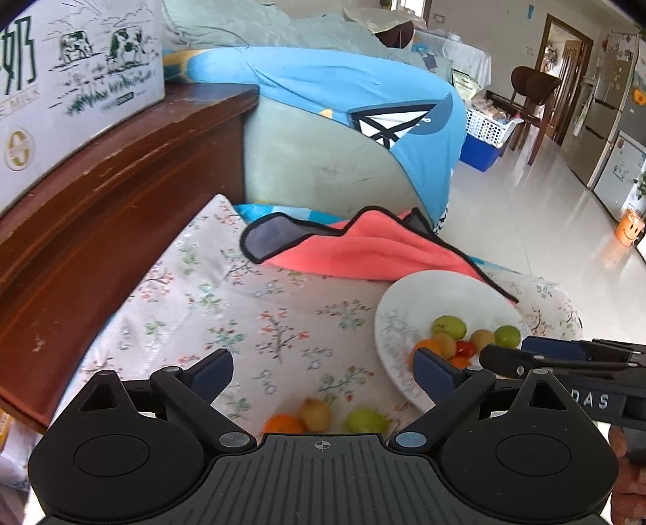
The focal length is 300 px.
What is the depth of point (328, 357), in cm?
28.1
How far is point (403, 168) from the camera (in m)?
0.377
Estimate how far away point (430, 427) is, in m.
0.064
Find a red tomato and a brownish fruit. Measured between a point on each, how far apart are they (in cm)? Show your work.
Red tomato: pixel (467, 350), depth ≈ 27.8 cm
Brownish fruit: pixel (315, 412), depth ≈ 22.2 cm
Offset in the image plane ≈ 15.7 cm
Depth offset = 27.8 - 22.2 = 5.6 cm
Distance = √(offset in the image plane² + depth offset²) = √(15.7² + 5.6²) = 16.7 cm
